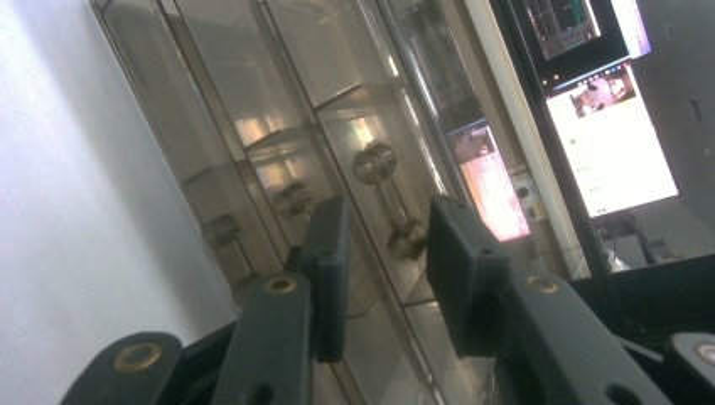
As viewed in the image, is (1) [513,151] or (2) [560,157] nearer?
(2) [560,157]

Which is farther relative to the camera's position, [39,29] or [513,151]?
[513,151]

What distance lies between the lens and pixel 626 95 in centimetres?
124.1

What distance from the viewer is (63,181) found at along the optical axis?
0.385ft

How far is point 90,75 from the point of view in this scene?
13.4 centimetres

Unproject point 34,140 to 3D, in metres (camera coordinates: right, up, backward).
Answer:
(-0.101, 0.020, -0.114)

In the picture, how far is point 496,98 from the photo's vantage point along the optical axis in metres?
1.203

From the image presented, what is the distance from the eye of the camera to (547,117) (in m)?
0.822

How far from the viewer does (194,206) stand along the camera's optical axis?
148 millimetres

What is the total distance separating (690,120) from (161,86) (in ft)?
10.003

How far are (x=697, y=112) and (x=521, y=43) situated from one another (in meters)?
2.256

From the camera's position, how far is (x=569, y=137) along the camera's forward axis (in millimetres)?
1341

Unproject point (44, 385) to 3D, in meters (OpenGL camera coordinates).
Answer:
(-0.085, -0.050, -0.099)

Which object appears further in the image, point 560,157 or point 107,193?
point 560,157

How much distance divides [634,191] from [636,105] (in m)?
0.296

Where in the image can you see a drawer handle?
(405, 237)

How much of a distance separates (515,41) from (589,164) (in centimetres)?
76.5

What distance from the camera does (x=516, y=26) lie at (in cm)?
78.8
